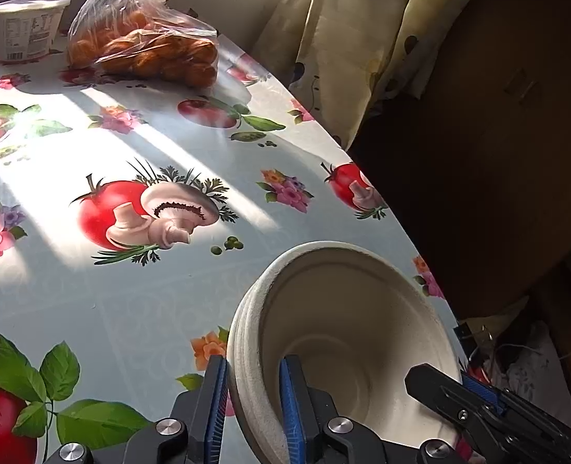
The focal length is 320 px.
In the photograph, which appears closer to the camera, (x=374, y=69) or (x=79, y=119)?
(x=79, y=119)

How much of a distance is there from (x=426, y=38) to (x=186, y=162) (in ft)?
2.847

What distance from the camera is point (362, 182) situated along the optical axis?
0.359m

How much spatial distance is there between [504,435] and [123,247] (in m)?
0.228

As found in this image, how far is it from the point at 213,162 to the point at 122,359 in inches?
7.53

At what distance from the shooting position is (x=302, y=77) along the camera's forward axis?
541 mm

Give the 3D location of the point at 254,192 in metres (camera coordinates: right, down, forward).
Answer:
(-0.026, -0.034, 0.273)

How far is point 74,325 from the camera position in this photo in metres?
0.132

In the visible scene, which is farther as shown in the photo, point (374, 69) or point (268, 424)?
point (374, 69)

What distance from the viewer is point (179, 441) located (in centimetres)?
6.5

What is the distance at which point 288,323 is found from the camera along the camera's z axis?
0.520 feet

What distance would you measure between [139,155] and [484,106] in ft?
3.022

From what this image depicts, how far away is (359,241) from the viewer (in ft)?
0.980

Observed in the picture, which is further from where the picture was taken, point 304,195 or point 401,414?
point 304,195

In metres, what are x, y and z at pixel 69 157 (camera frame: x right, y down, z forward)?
(-0.165, -0.065, 0.205)

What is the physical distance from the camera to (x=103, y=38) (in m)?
0.297

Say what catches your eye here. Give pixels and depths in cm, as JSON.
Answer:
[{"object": "table", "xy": [159, 299], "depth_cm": 16.7}]

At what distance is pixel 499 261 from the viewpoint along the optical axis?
77.2 centimetres
